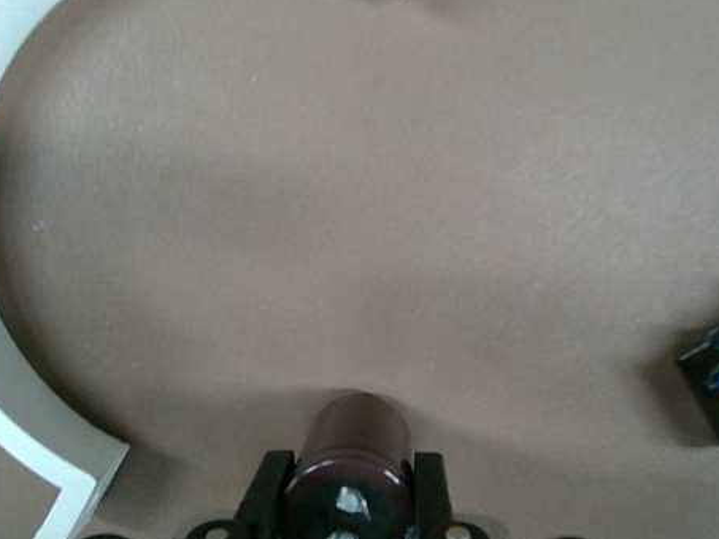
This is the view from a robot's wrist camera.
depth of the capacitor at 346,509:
0.13 m.
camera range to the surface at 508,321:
0.17 m.
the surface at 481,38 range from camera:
0.17 m.
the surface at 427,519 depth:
0.13 m.
